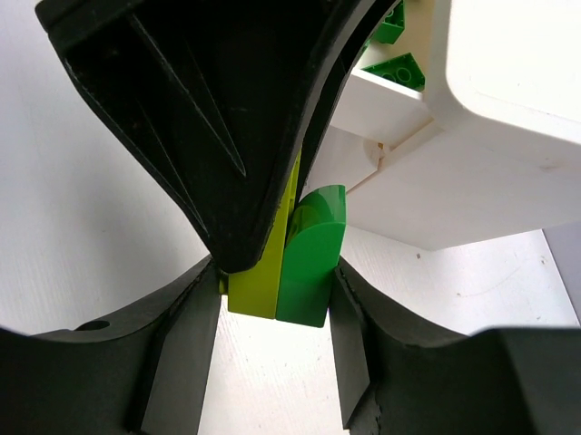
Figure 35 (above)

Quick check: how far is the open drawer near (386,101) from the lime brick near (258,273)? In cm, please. Around 15.4 cm.
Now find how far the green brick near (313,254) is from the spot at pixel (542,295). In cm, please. Around 51.5 cm.
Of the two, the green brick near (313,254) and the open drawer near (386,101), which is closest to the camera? The green brick.
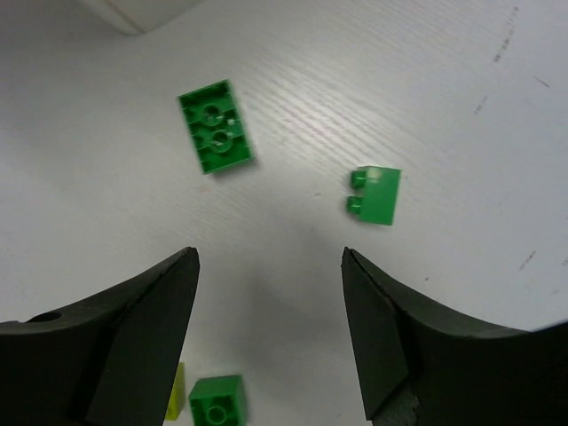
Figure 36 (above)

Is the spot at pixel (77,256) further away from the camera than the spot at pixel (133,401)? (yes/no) Yes.
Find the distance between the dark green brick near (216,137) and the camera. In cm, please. Around 20.6 cm.
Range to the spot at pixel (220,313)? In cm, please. Around 23.8 cm.
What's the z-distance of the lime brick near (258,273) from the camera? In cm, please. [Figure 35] Around 12.7 cm.
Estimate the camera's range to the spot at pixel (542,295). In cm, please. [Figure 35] Around 49.3 cm.
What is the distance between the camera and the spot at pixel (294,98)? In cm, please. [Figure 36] Around 21.8 cm.
